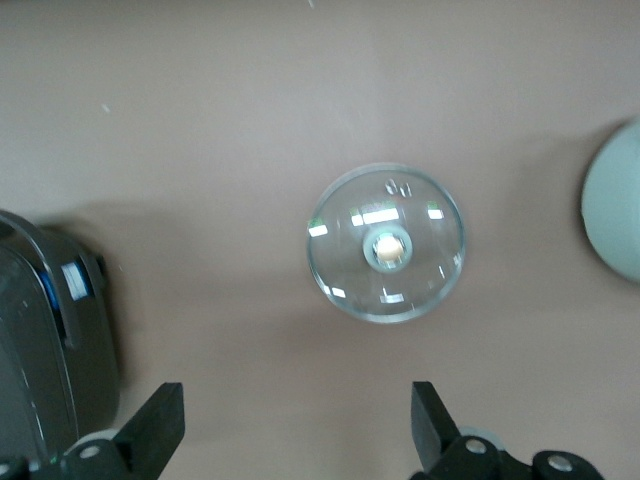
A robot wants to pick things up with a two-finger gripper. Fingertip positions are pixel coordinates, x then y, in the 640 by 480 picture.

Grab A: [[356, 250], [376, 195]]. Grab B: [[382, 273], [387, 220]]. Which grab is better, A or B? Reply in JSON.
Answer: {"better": "B", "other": "slips"}

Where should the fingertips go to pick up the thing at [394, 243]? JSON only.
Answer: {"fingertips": [[363, 264], [411, 227]]}

